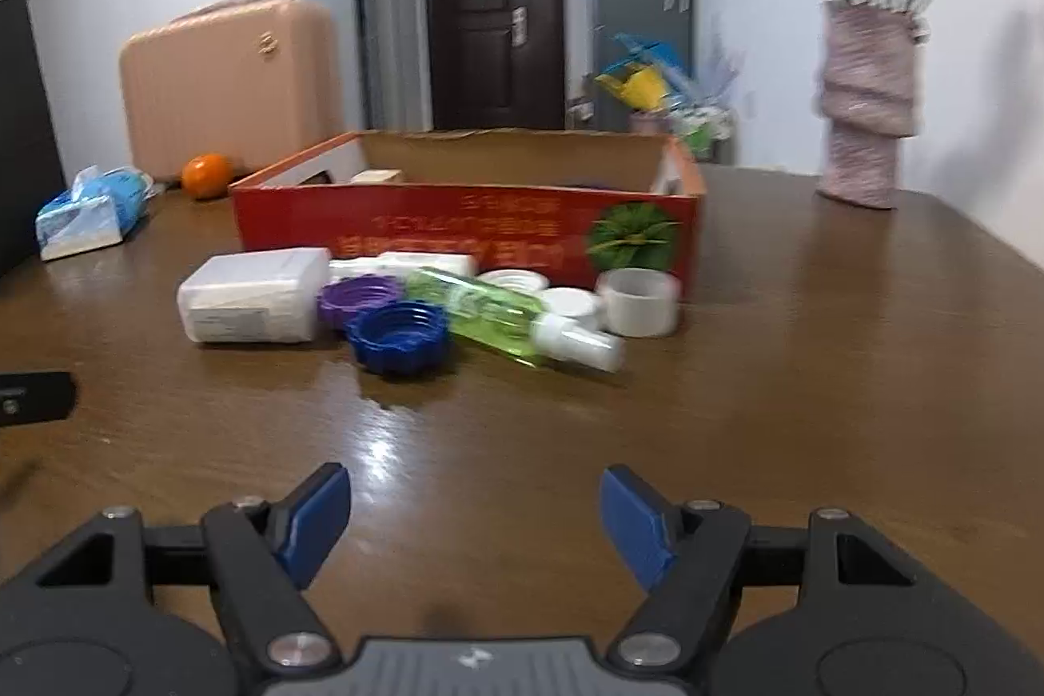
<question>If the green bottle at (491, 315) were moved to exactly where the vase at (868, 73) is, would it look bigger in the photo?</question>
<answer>No</answer>
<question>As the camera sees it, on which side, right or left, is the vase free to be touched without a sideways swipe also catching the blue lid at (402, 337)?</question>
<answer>Right</answer>
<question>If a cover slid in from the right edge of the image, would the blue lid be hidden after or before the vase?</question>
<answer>After</answer>
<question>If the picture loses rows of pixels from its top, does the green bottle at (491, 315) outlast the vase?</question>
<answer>Yes</answer>
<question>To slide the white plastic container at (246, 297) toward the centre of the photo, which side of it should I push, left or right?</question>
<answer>Left</answer>
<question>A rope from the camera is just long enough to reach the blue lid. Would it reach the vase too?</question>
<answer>No</answer>
